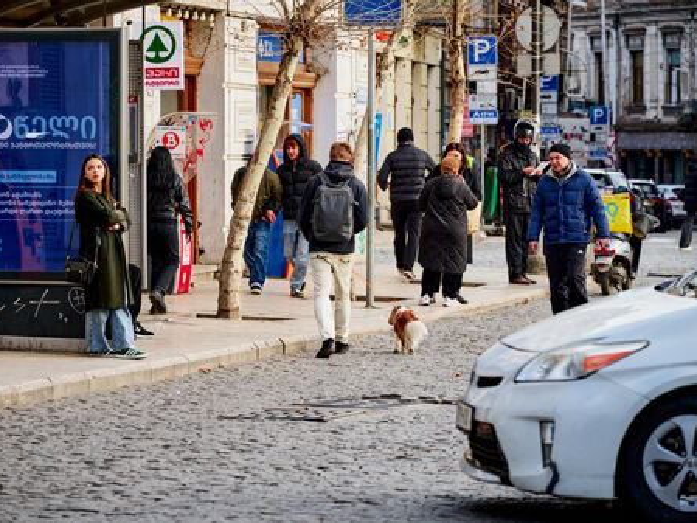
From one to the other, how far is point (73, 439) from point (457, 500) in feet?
10.7

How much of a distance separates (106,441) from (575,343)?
13.7 ft

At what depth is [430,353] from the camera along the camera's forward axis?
60.9ft

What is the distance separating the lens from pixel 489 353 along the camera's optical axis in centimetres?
954

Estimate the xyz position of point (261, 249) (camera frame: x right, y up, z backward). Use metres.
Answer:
(-1.02, 0.15, -24.81)

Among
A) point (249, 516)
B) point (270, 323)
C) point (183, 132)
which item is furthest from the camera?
point (183, 132)

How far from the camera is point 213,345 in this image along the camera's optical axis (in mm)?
18023

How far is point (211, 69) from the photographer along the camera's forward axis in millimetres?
29439

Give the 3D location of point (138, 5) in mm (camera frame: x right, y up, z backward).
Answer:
(-1911, 2336, -19345)

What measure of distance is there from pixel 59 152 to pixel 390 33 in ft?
49.3

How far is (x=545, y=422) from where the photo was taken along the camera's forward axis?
895 centimetres

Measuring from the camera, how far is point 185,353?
1727 cm

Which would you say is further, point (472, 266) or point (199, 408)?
point (472, 266)

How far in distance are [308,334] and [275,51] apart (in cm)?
1302

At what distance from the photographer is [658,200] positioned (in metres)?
60.5

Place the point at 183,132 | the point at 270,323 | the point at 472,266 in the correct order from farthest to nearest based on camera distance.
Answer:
the point at 472,266, the point at 183,132, the point at 270,323

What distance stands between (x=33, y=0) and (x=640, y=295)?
9.33 meters

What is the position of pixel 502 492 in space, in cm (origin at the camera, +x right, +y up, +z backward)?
(75, -113, -1033)

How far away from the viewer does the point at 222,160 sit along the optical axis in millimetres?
29519

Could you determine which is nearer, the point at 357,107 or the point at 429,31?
the point at 357,107

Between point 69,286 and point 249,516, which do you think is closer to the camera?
point 249,516

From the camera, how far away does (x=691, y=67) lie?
79.7m

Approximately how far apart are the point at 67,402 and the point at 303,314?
7.54 m
